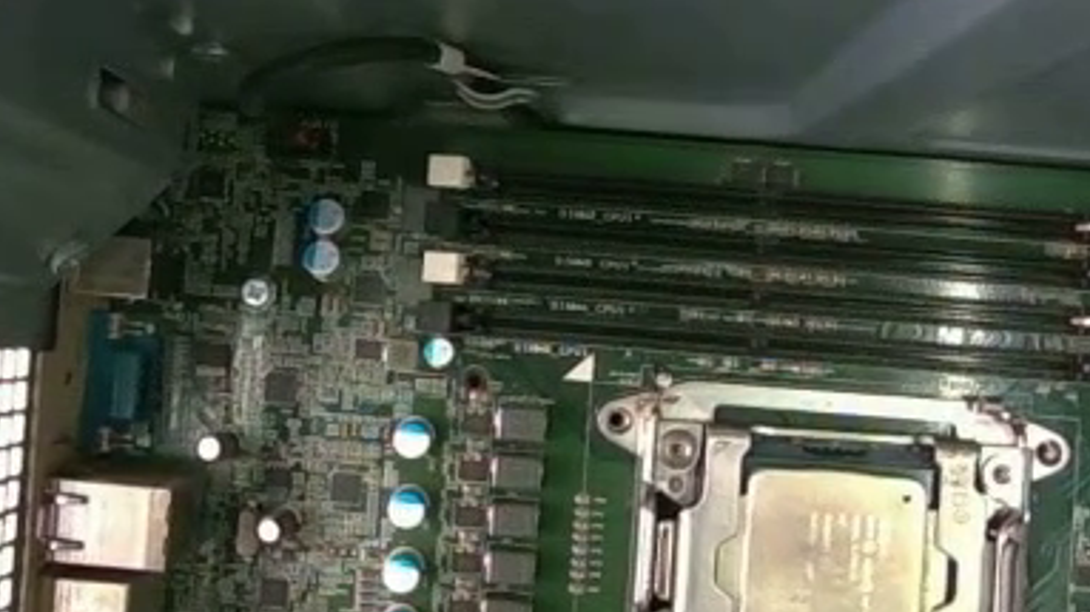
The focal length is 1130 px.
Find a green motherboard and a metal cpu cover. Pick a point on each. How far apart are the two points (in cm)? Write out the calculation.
Green motherboard: at (391, 314), depth ≈ 25.1 cm
Metal cpu cover: at (832, 536), depth ≈ 23.8 cm
Gap across the image ≈ 10.5 cm
Depth gap = 25.1 − 23.8 = 1.3 cm
Straight-line distance = √(gap across the image² + depth gap²) = √(10.5² + 1.3²) = 10.6 cm
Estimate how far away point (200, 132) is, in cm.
25.5
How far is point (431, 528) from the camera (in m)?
0.249
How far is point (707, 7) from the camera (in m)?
0.166
